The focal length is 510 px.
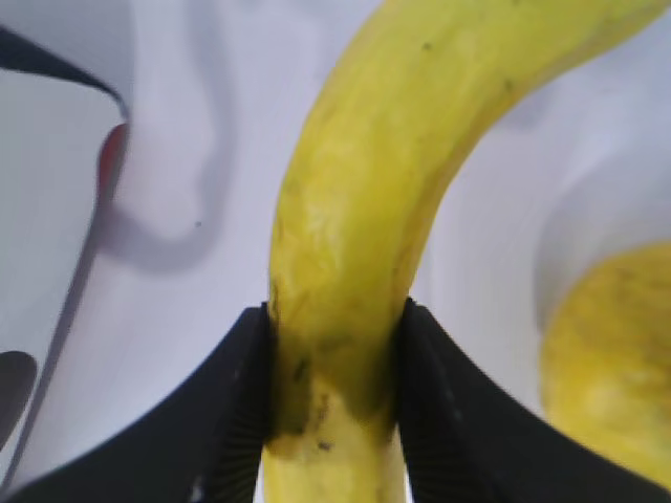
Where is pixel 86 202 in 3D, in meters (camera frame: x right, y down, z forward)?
(-0.093, -0.011, 0.191)

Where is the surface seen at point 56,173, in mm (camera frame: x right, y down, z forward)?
(-92, -19, 169)

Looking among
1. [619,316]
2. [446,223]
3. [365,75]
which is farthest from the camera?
[446,223]

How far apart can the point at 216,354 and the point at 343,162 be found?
0.137 feet

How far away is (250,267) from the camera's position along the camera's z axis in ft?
0.67

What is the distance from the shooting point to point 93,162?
18.7cm

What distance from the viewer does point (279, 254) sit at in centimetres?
10.3

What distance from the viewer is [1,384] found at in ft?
0.57

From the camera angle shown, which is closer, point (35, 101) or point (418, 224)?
point (418, 224)

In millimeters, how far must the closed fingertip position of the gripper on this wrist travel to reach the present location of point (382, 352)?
20

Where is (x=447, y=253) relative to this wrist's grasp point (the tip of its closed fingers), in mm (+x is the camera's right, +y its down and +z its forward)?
(41, -18, 67)

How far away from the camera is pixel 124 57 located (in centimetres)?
20.6

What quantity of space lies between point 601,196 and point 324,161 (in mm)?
124

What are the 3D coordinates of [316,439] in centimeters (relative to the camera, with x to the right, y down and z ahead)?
(-0.4, 4.2, 10.5)

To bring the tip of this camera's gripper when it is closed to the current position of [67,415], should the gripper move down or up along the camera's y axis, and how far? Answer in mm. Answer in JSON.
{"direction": "down", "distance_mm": 56}

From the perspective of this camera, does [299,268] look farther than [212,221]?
No

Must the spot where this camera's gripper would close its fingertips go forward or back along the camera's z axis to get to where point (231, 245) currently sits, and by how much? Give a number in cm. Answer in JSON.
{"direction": "forward", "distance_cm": 8.2}

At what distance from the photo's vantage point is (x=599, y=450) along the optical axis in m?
0.13

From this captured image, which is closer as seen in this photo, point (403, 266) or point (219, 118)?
point (403, 266)

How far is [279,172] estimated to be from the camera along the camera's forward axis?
0.644 ft

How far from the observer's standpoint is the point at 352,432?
105mm

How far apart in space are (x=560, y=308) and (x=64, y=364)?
202 millimetres

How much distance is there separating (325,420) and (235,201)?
11.6 cm

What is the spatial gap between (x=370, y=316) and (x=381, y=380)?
0.050 ft

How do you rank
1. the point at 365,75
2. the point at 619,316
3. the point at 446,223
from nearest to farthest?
1. the point at 365,75
2. the point at 619,316
3. the point at 446,223

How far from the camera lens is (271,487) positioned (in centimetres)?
11.2

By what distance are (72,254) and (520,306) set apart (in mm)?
165
